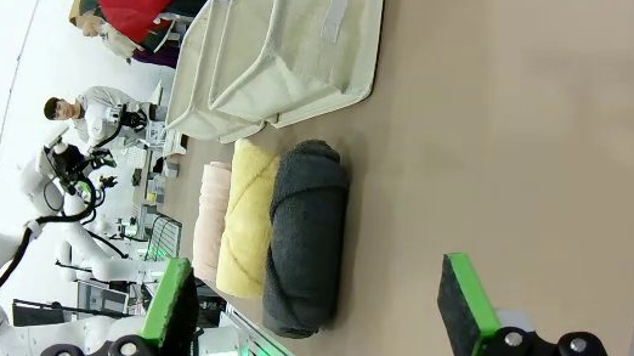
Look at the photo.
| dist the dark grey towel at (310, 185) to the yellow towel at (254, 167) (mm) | 180 |
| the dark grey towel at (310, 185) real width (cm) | 7.4 |
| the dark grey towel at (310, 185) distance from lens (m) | 0.455 |
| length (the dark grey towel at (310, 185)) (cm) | 21.3 |
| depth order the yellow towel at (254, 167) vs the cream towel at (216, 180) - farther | cream towel |
